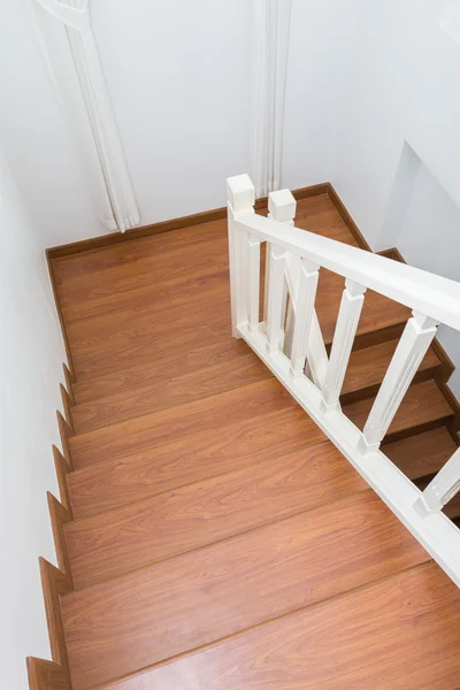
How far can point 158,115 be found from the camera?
2.89 meters

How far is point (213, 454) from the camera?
207cm

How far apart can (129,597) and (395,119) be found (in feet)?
7.63

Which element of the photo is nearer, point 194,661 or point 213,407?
point 194,661

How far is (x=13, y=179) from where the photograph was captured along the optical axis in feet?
9.10

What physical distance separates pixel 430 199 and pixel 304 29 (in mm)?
1072

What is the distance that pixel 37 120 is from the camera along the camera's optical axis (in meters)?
2.68

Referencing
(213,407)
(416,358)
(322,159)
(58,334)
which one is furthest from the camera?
(322,159)

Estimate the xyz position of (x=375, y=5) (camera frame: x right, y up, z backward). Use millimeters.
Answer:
(676, 1578, -2545)

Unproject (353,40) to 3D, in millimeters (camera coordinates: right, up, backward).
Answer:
(638, 1571, -2830)

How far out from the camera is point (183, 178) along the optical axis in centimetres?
325

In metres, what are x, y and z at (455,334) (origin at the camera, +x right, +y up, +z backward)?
(1.09, 0.05, -2.63)

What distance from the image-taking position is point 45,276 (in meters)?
2.94

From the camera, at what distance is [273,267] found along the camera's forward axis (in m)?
1.84

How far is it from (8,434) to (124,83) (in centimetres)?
192

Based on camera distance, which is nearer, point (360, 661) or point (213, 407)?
point (360, 661)

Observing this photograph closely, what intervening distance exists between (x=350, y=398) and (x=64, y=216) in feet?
6.26

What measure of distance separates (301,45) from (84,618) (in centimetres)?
274

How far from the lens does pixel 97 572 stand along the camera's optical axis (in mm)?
1741

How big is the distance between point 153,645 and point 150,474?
0.63 metres

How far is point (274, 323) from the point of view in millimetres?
2141

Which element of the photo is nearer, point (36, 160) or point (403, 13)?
point (403, 13)

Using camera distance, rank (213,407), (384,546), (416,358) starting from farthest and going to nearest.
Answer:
(213,407)
(384,546)
(416,358)
